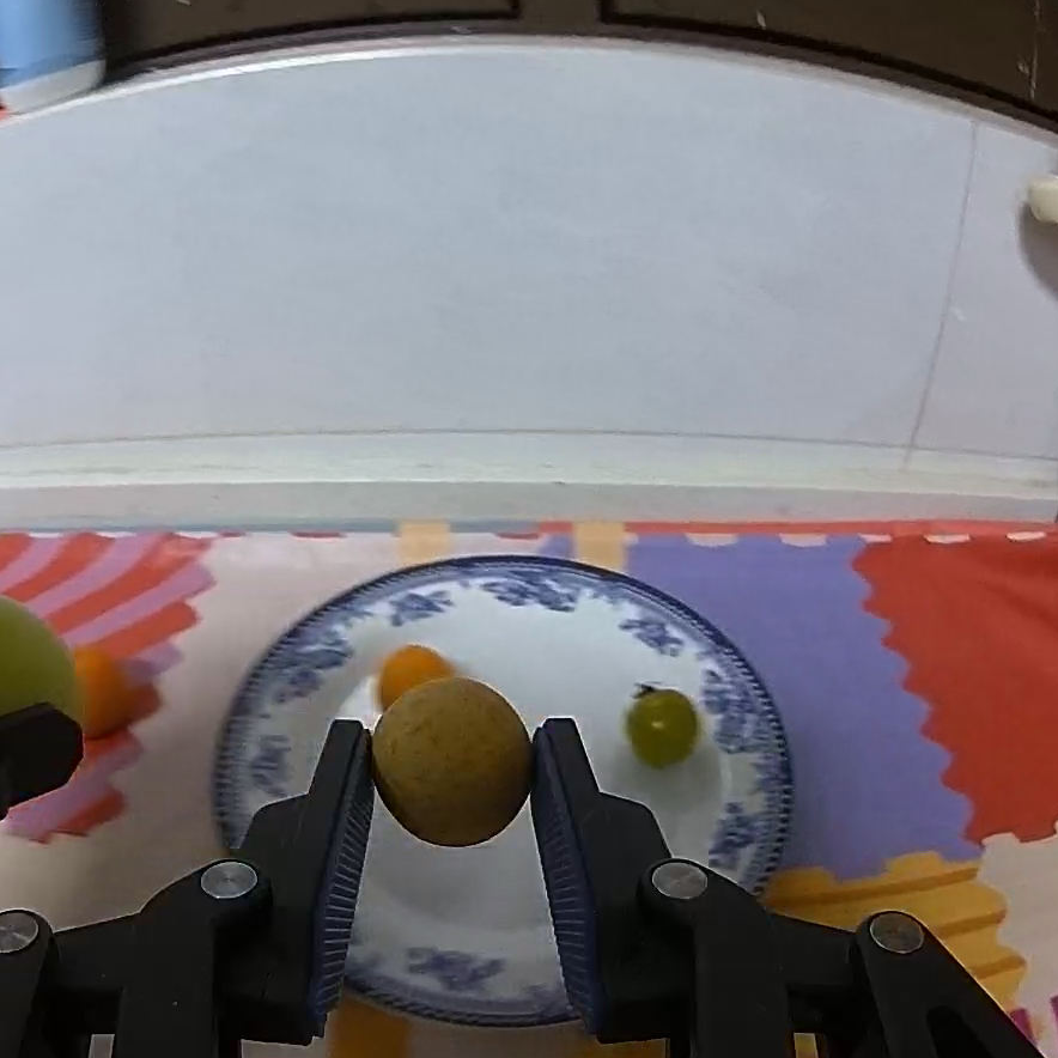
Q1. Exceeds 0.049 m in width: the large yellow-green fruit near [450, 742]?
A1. no

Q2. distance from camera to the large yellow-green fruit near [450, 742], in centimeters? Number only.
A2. 10.0

